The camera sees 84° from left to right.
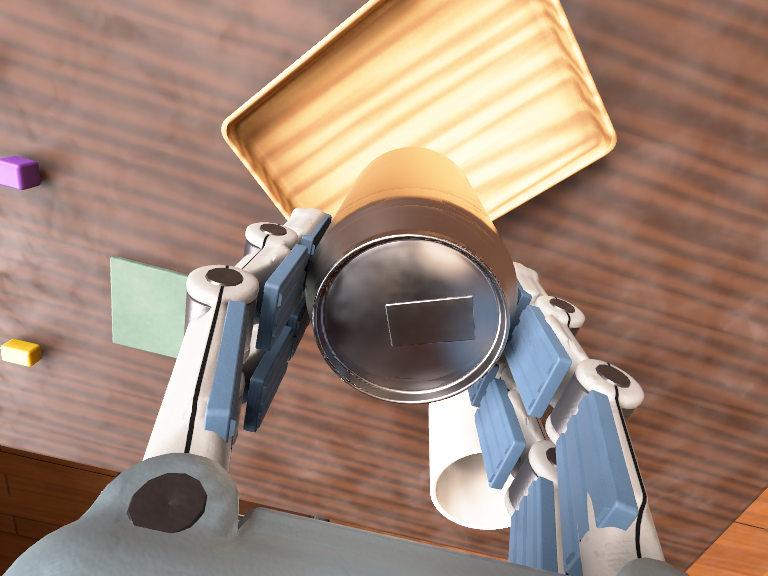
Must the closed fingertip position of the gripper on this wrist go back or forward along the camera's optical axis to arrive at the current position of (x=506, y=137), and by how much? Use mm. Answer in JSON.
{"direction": "forward", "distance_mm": 152}

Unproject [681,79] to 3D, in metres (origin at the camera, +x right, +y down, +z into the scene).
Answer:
(0.197, -0.138, 0.282)

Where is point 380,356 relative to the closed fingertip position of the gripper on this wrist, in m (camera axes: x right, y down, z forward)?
(-0.007, 0.010, -0.022)

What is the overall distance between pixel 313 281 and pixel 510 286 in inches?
2.23

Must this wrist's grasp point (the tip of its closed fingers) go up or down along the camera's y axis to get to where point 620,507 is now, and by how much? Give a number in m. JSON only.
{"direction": "down", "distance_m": 0.024}

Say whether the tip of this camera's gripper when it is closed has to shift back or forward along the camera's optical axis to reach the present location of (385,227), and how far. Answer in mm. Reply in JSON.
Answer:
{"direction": "back", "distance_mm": 37}

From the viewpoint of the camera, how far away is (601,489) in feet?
0.230

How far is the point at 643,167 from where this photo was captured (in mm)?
308

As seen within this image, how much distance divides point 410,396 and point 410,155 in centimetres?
10.5

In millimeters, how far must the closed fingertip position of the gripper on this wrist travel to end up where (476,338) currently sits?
34

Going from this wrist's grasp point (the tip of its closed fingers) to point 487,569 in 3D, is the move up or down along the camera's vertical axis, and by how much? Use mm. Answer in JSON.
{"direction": "down", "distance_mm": 25}

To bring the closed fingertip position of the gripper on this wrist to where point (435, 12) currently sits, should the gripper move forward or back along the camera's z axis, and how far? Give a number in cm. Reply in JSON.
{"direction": "forward", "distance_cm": 12.2}

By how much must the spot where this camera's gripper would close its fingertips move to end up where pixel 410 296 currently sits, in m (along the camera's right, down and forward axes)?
(0.002, -0.008, -0.031)

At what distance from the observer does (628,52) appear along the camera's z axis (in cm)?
27.7

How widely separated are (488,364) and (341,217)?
2.38 inches

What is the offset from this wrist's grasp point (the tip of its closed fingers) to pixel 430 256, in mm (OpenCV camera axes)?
(7, -18, -37)

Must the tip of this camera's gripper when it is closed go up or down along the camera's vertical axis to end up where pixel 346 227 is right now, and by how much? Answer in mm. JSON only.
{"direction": "up", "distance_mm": 27}

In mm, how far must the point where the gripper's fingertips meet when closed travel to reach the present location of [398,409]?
292

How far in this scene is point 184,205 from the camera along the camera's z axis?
34.0 cm

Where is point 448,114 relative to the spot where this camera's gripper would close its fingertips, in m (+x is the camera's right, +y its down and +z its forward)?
(0.039, -0.131, 0.148)
